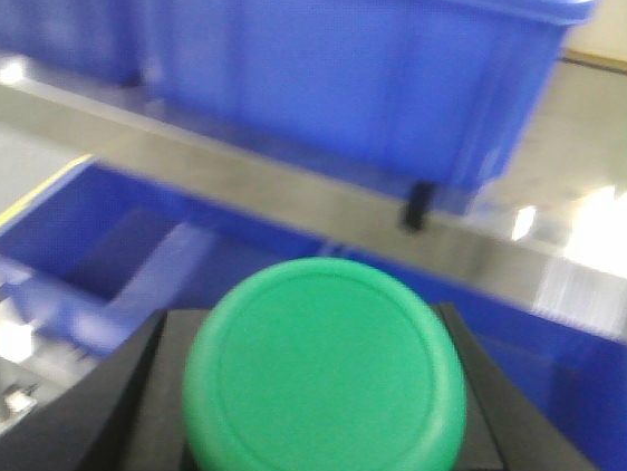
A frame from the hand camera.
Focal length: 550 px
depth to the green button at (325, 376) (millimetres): 85
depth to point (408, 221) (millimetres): 410
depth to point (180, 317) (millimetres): 114
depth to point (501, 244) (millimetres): 396
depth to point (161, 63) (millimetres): 465
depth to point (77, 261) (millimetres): 1014
